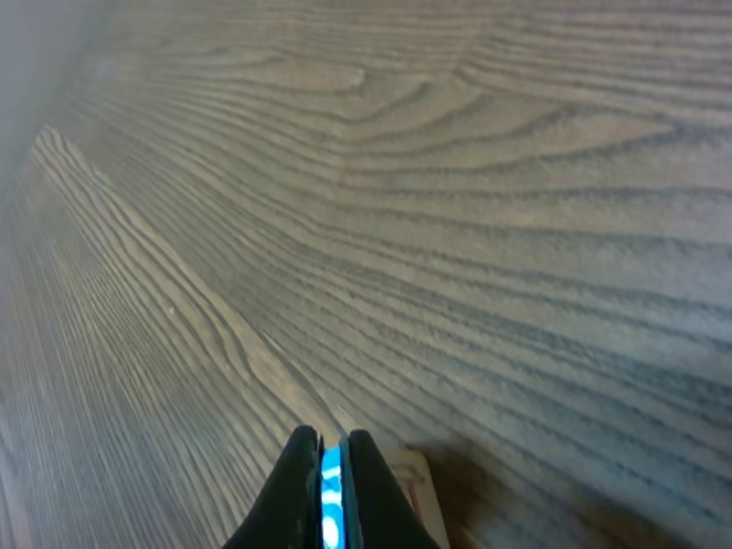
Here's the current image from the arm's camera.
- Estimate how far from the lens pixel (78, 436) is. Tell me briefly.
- About 25.2 cm.
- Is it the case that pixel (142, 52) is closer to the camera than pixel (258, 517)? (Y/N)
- N.
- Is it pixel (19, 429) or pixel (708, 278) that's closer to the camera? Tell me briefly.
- It looks like pixel (708, 278) is nearer.
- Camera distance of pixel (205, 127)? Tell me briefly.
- Depth: 29.6 cm.
